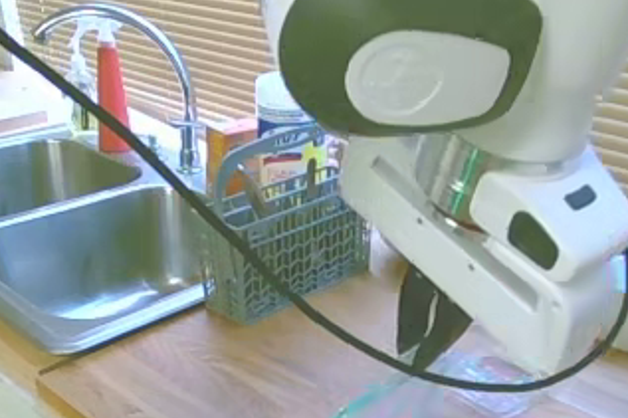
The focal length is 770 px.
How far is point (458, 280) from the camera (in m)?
0.469
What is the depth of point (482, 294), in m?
0.458
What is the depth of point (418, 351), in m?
0.543
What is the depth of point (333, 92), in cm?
31.8
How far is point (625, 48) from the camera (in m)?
0.347
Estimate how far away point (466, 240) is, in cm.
45.4
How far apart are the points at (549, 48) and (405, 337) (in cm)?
25.4
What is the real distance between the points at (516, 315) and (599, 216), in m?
0.076
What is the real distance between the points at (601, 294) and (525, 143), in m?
0.095
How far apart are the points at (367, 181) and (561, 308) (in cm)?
16.0
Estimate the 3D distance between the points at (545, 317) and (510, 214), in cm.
6.7
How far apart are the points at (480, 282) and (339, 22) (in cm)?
19.9
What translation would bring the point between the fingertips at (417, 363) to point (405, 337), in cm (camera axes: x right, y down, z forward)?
-1.0, -1.9, -2.2
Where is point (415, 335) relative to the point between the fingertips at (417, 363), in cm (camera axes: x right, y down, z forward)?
-0.4, -2.1, -3.2
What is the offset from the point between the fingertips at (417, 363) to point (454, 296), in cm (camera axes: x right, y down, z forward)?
1.5, -4.6, -9.3
